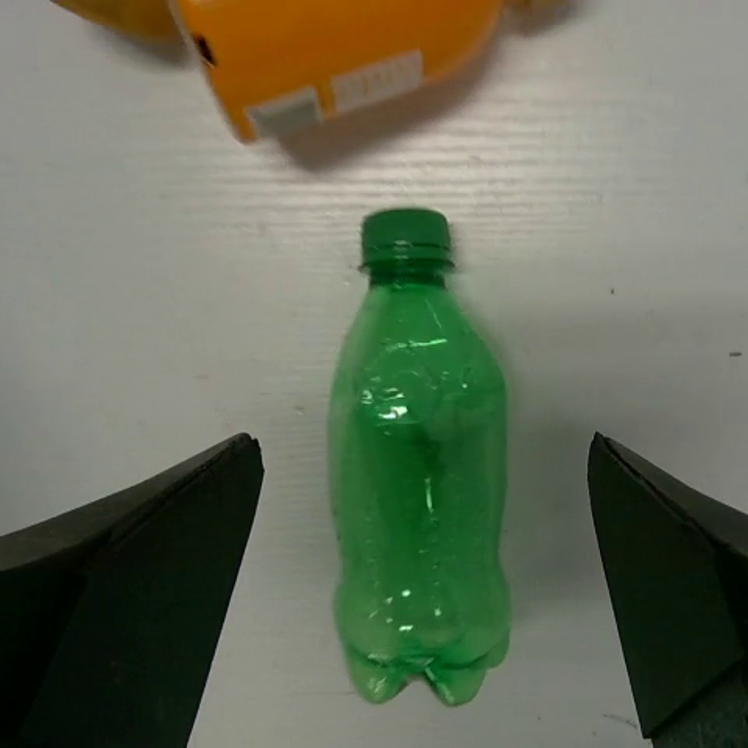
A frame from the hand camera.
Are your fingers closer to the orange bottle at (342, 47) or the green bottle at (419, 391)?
the green bottle
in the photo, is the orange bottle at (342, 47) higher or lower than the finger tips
higher
